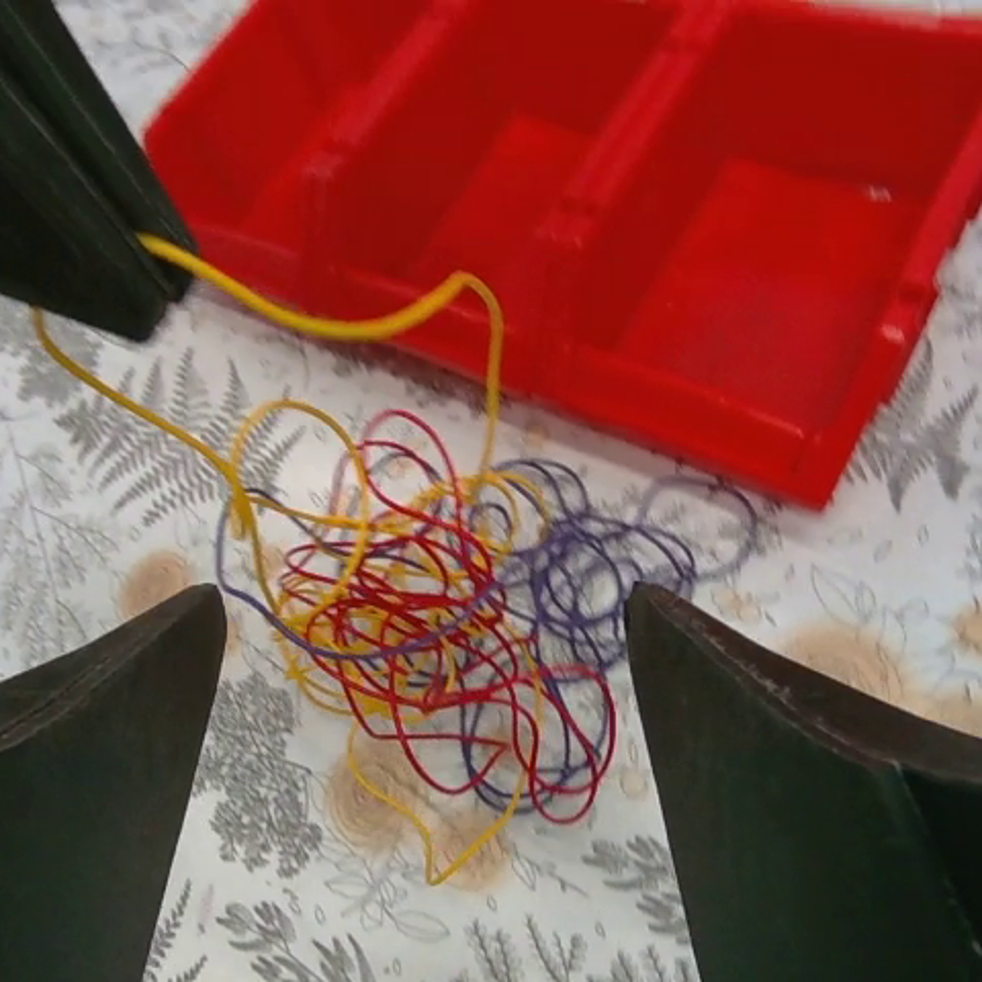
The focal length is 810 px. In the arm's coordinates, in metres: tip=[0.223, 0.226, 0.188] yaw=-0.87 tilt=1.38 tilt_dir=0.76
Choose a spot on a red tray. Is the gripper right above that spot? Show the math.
Red tray: pixel (757, 266)
Going straight down, the gripper lands at: (565, 766)
Offset right in the image ≈ 0.102 m
Offset up in the image ≈ 0.207 m
Image right, in the arm's axes = (cos(yaw), sin(yaw)) = (cos(-0.87), sin(-0.87)) = (0.645, -0.764)
Image up, in the arm's axes = (-sin(yaw), cos(yaw)) = (0.764, 0.645)
Move = offset right · image right + offset up · image up = 0.102 · (0.645, -0.764) + 0.207 · (0.764, 0.645) = (0.224, 0.056) m
Target = tip + move = (0.223, 0.226) + (0.224, 0.056) = (0.447, 0.282) m
Length of the move = √(0.224² + 0.056²) = 0.231 m
Lined up (within 0.02 m)? 0.231 ≥ 0.02, so no
